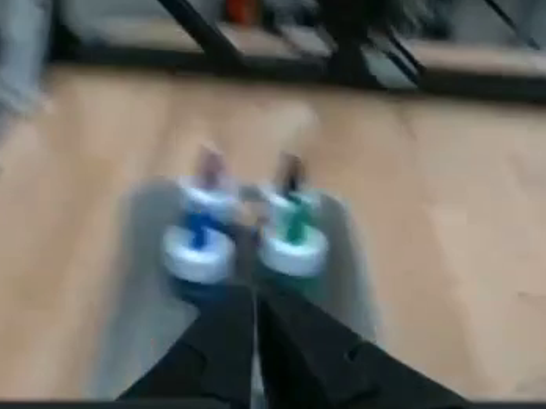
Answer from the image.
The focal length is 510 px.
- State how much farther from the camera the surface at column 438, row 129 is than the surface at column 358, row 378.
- Just about 20.0 inches.
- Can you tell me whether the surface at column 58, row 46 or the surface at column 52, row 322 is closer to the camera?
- The closer one is the surface at column 52, row 322.
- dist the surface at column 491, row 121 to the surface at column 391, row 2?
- Looks like 6.8 inches.
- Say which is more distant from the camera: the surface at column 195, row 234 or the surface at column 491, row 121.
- It's the surface at column 491, row 121.
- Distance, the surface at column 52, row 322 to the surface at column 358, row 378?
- Best guess: 11.8 inches.
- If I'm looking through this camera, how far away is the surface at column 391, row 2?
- It's about 22.6 inches away.
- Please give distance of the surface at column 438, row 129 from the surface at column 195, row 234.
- I'd say 15.8 inches.
